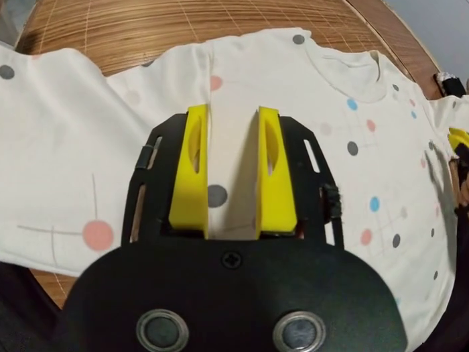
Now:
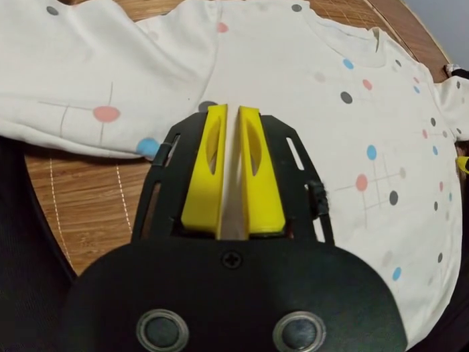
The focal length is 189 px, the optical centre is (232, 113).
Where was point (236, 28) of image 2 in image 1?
[234, 78]
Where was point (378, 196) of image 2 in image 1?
[382, 244]
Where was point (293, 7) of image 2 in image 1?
[295, 39]
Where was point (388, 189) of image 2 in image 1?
[391, 234]
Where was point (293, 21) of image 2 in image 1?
[295, 57]
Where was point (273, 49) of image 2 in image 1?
[276, 102]
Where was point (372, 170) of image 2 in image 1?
[376, 221]
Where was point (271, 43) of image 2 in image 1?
[273, 93]
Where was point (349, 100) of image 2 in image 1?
[354, 150]
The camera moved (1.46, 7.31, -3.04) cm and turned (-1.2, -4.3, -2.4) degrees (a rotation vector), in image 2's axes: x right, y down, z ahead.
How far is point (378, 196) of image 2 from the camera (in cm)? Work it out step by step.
Same point in image 1: (382, 244)
Lens distortion: too large to triangulate
Depth ~ 19.1 cm
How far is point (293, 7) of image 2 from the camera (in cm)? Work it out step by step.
Same point in image 1: (295, 39)
Lens distortion: too large to triangulate
Depth ~ 30.6 cm
